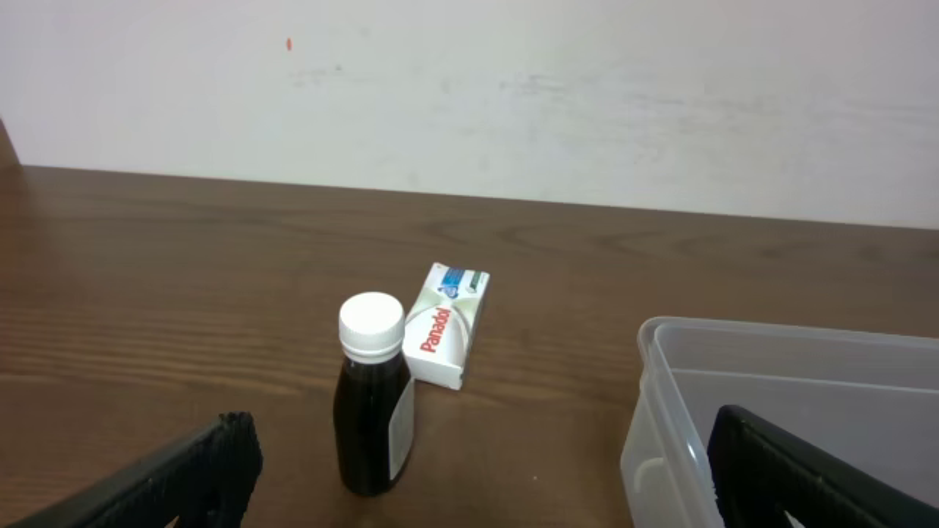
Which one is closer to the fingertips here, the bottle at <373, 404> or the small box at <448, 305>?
It's the bottle that's closer.
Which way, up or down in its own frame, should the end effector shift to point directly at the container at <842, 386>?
Move down.
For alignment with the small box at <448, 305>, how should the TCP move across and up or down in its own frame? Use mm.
You'd move 19 millimeters left and 117 millimeters down.
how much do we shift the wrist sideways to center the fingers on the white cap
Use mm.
Roughly 46 millimeters left for the white cap.
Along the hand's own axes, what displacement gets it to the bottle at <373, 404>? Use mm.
Shift 46 millimeters left, 85 millimeters down and 102 millimeters forward.
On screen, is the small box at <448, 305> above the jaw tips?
Yep.
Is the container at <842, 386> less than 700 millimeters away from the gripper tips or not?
Yep
